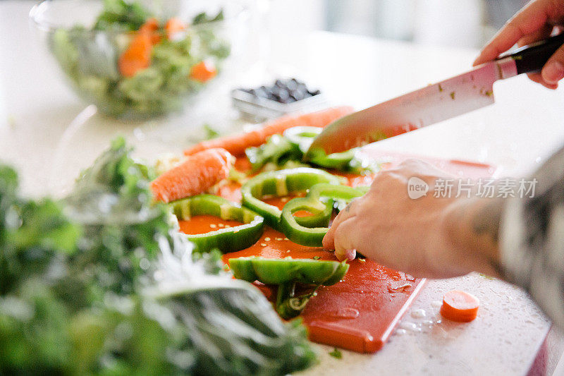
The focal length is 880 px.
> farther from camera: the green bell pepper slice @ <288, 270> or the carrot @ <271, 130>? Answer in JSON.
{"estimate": "carrot"}
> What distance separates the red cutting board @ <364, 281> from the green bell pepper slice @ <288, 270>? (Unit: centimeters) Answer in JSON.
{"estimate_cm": 7.0}
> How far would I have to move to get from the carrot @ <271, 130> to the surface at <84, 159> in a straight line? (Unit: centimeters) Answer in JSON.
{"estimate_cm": 22.0}
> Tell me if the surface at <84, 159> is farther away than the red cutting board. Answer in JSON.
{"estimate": true}
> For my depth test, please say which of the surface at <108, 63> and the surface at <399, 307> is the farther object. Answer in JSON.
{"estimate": "surface at <108, 63>"}
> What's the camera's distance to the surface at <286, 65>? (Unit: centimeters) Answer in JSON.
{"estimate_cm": 131.9}
